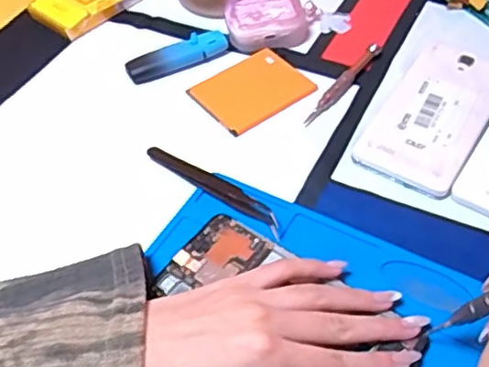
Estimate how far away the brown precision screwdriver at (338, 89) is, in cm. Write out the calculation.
Edge pixels: (377, 44), (305, 126)
True span parallel to the image plane: about 8.5 cm
Span in pixels = sqrt((377 - 305)^2 + (126 - 44)^2) = 109 px
Focal length: about 630 px
Distance from the camera = focal length * true span / span in pixels = 630 * 8.5 / 109 = 49.1 cm
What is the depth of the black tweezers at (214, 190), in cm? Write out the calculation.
Edge pixels: (150, 147), (278, 230)
True span parallel to the image plane: about 10.2 cm
Span in pixels = sqrt((278 - 150)^2 + (230 - 147)^2) = 153 px
Distance from the camera = focal length * true span / span in pixels = 630 * 10.2 / 153 = 42.0 cm
